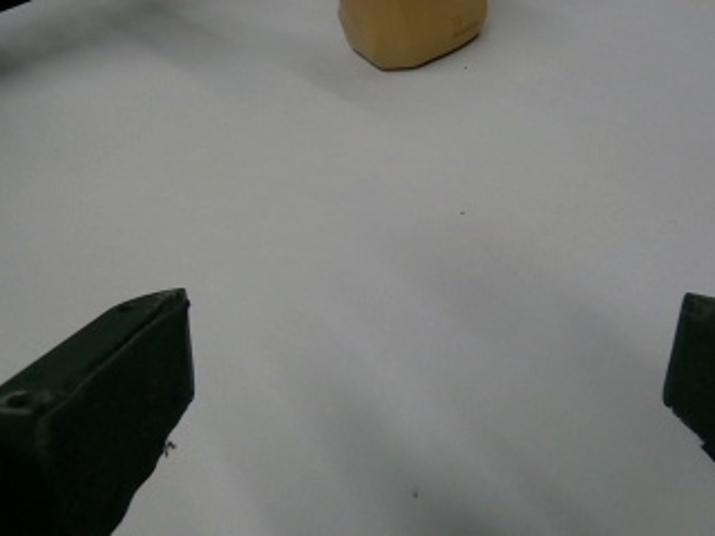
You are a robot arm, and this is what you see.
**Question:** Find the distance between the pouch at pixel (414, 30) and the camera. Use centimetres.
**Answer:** 25.7 centimetres.

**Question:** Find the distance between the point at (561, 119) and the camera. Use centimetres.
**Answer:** 21.9 centimetres.

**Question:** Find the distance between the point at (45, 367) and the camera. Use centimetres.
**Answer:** 6.6 centimetres.

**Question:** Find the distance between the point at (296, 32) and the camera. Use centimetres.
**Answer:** 33.8 centimetres.

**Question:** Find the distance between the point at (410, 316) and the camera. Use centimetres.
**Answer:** 17.0 centimetres.

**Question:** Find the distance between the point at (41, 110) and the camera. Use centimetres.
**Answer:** 34.2 centimetres.

